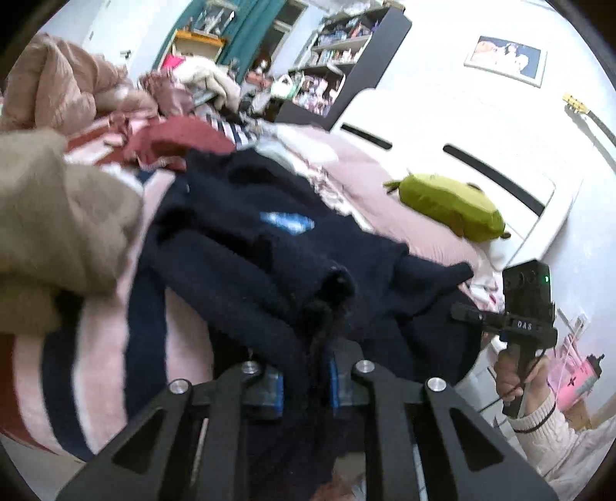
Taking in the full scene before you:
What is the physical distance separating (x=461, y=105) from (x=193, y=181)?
1361 millimetres

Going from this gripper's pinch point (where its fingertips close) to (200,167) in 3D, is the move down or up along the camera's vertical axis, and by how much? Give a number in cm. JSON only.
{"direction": "up", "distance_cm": 16.2}

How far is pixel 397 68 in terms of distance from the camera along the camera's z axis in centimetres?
120.6

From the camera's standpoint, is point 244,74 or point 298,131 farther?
point 244,74

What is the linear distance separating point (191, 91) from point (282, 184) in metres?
1.609

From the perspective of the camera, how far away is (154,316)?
0.503 feet

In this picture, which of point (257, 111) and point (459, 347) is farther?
point (257, 111)

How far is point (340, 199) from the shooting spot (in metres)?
0.714

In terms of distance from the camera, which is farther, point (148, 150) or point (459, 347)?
point (148, 150)

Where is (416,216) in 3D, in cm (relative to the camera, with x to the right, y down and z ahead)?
(31.1, -12.6, 61.1)

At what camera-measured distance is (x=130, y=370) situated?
0.112 m

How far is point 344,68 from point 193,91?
1.165m

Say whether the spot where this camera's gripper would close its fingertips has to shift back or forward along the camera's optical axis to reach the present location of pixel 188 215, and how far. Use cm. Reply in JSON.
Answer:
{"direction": "forward", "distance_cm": 6.1}

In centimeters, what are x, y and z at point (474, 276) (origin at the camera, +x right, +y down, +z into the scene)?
(49.2, 4.7, 56.6)

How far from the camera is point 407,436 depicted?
47mm

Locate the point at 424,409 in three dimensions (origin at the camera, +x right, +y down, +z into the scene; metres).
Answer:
(0.040, 0.051, 0.061)

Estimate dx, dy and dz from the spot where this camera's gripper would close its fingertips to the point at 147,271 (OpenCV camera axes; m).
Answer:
(-0.146, -0.024, 0.049)

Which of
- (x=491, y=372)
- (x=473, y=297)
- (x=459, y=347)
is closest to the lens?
(x=459, y=347)

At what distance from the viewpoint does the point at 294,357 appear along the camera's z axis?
87mm

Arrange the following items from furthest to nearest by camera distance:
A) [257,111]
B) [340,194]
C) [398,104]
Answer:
[257,111], [398,104], [340,194]

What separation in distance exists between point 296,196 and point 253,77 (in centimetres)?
286.0

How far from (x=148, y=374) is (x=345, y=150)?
116.1cm

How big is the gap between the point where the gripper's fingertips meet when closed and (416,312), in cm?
16.5

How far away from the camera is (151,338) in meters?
0.139

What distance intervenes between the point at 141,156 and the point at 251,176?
222 millimetres

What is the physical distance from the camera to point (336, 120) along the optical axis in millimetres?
1498

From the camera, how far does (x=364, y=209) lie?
65.9 cm
